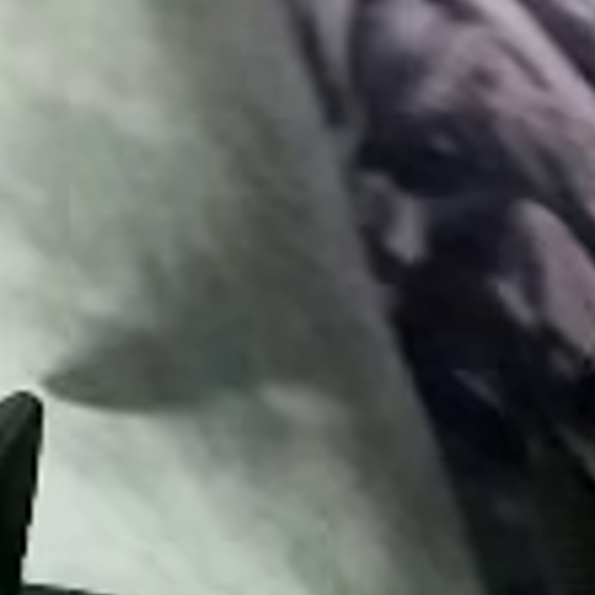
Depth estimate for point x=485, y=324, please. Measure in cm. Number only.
19.3
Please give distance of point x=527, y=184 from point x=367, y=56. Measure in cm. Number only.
3.1
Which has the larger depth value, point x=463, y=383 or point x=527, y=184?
point x=463, y=383
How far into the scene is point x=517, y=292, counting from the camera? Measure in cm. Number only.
18.3
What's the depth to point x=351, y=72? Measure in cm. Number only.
18.4
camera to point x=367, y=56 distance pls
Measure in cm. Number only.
17.9
